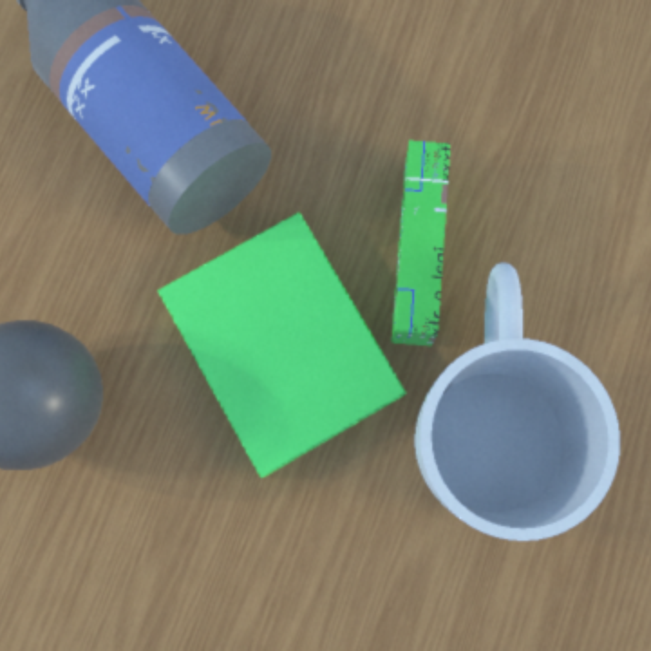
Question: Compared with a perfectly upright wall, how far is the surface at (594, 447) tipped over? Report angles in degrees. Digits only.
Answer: 1

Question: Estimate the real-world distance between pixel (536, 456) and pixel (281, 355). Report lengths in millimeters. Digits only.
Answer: 131

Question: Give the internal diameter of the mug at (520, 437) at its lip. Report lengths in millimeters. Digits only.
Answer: 71

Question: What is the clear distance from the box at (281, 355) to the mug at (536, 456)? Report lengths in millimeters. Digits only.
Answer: 10

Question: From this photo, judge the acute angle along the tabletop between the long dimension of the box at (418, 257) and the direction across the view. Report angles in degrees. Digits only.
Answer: 85

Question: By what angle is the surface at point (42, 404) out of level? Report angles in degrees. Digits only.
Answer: 37

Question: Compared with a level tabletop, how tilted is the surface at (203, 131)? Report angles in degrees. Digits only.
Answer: 16

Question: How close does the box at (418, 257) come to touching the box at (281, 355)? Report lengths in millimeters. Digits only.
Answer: 8

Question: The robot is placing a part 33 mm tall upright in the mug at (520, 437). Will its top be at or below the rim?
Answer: yes

